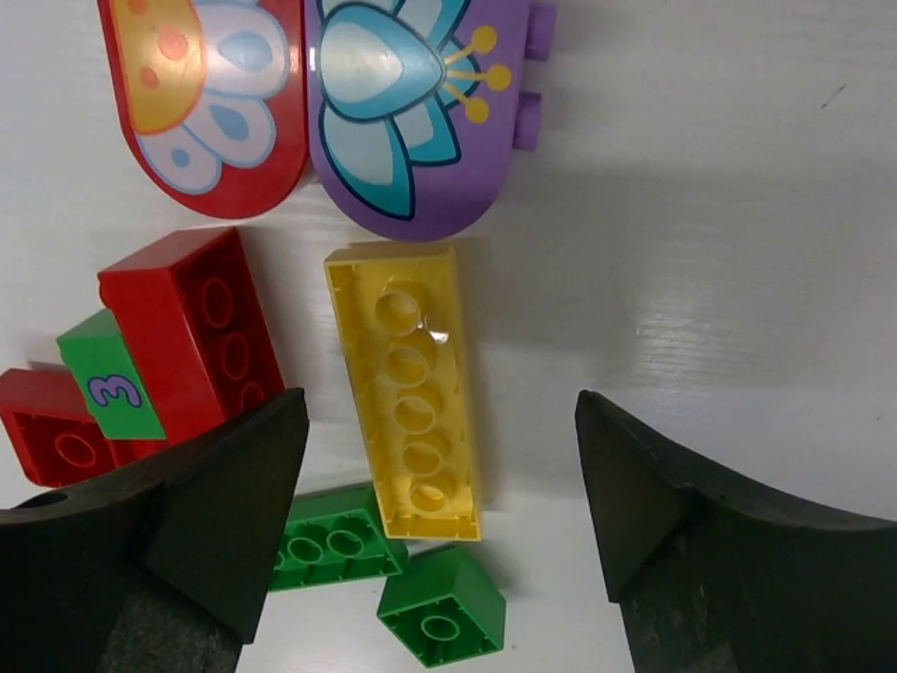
<question>Which direction should the red lego brick located at x=182, y=300 be nudged, right or left, to bring it sideways toward the yellow brick located at x=394, y=290 in the picture?</question>
<answer>right</answer>
<question>With scissors working down from the picture's top, which of the green brick located at x=443, y=609 or the red lego brick located at x=182, y=300 do they reach first?</question>
<answer>the red lego brick</answer>
<question>Using only one horizontal arrow key, which one, right or left, walks a crosshair from the red lego brick located at x=182, y=300 onto the green brick located at x=443, y=609?</question>
<answer>right</answer>
